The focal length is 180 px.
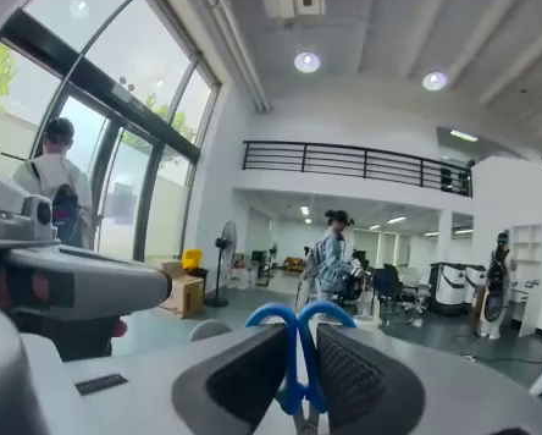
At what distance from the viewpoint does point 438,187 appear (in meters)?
3.551

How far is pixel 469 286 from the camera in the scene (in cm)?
223.5

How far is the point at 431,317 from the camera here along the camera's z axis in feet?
7.804

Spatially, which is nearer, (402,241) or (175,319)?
(175,319)

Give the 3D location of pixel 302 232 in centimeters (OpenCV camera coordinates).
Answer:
(117.3, 57.4, 690.7)

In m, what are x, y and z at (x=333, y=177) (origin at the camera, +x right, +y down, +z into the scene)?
(1.443, -0.953, 4.117)

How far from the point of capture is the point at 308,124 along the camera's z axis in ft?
15.201

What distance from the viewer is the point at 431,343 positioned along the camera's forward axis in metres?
1.542

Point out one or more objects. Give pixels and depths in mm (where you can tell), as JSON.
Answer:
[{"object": "railed mezzanine", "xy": [341, 165], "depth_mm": 4251}, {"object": "blue-handled scissors", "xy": [294, 390]}]

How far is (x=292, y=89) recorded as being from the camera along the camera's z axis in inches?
190.81

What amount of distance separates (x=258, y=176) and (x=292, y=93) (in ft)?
8.851

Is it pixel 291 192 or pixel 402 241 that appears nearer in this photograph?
pixel 291 192

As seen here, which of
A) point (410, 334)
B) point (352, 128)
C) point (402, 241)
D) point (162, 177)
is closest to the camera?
point (410, 334)

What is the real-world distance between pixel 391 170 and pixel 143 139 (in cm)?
500.1

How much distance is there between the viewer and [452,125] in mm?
3409

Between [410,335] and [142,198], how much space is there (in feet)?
14.551

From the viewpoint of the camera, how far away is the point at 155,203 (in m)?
2.900

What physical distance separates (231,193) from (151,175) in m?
2.190
